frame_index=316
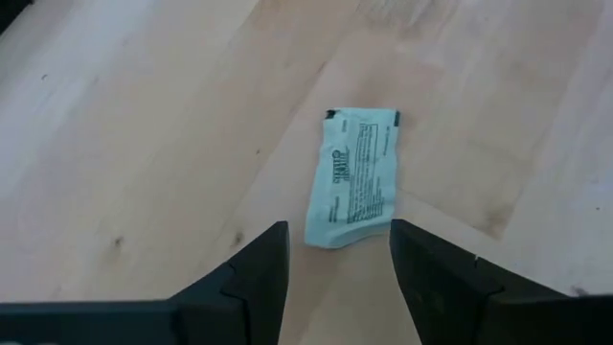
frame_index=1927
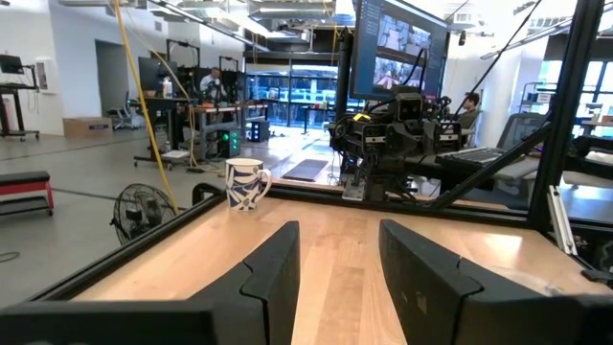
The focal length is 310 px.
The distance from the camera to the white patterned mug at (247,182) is 26.2 inches.
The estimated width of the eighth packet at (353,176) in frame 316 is 1.2 inches.
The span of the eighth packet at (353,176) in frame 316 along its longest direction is 2.1 inches.
